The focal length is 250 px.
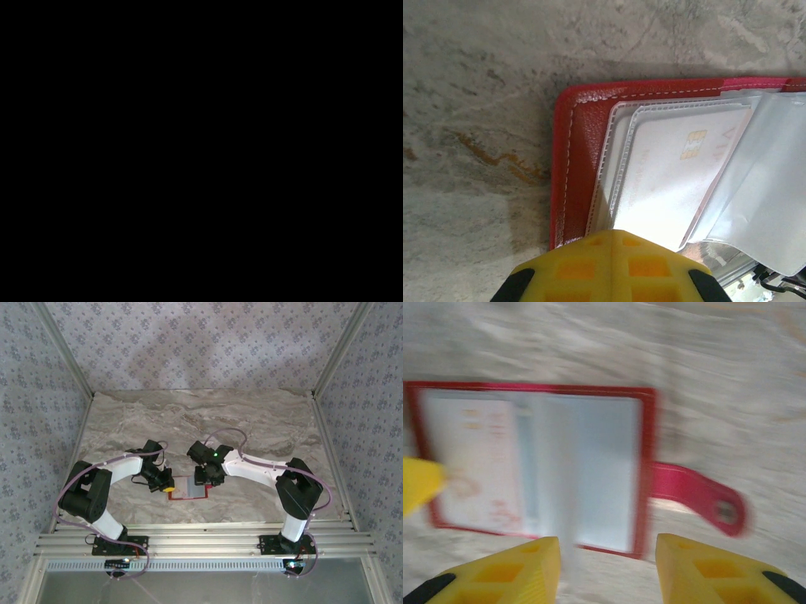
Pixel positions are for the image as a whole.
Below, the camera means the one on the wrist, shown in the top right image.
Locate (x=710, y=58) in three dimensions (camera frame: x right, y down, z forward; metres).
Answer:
(0.034, -0.030, 0.080)

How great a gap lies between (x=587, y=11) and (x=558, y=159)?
0.038m

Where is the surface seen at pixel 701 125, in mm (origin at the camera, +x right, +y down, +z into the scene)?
(33, -9, 88)

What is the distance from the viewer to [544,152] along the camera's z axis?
0.069 meters

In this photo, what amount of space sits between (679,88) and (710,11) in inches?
0.88

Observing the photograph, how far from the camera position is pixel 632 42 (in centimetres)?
6.3

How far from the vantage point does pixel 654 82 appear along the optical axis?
71mm

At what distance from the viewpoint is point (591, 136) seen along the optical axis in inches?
2.76

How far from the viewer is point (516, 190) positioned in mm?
72

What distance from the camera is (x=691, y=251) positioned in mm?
182

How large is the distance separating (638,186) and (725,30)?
58mm

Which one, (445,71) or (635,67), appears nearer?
(445,71)

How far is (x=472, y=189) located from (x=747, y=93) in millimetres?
101

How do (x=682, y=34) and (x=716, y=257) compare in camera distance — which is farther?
(x=716, y=257)

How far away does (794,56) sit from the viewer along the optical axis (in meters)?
0.103

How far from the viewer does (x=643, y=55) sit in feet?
0.220
